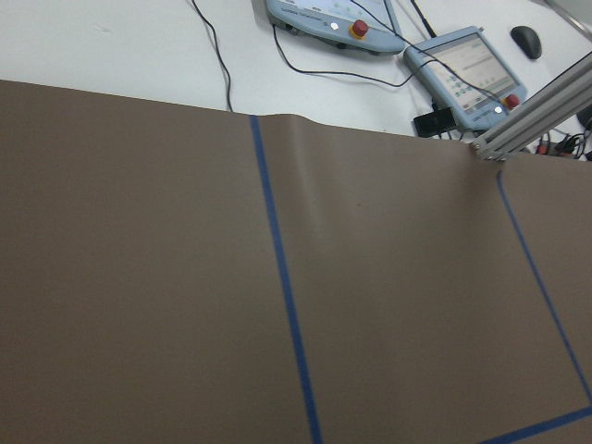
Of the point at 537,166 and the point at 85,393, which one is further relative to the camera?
the point at 537,166

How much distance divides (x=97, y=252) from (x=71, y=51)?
0.35 metres

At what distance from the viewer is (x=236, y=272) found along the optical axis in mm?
398

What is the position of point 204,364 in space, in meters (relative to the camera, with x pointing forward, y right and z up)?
(0.355, -0.075, -0.116)

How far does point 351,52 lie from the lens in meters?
0.76

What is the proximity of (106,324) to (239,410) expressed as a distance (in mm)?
127

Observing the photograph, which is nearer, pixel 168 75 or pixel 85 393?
pixel 85 393

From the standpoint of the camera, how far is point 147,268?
37.4 centimetres

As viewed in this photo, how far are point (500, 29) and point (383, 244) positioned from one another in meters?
0.70

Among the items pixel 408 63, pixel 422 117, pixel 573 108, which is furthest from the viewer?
pixel 408 63

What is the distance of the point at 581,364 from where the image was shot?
1.556 ft

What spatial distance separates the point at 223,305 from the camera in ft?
1.25

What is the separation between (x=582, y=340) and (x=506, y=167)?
0.23 metres

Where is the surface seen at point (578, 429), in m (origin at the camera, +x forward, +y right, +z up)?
(0.436, 0.289, -0.210)

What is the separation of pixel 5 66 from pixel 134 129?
0.24 m

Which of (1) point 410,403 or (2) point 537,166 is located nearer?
(1) point 410,403

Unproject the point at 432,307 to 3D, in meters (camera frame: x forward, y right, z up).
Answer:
(0.447, 0.141, -0.086)

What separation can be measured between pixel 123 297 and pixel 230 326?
0.09m

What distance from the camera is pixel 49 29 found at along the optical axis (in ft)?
1.88

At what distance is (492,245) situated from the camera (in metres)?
0.51

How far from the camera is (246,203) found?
43.3 centimetres

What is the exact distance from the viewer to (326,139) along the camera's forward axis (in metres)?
0.50

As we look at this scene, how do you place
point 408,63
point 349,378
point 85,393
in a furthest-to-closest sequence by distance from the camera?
point 408,63 > point 349,378 > point 85,393
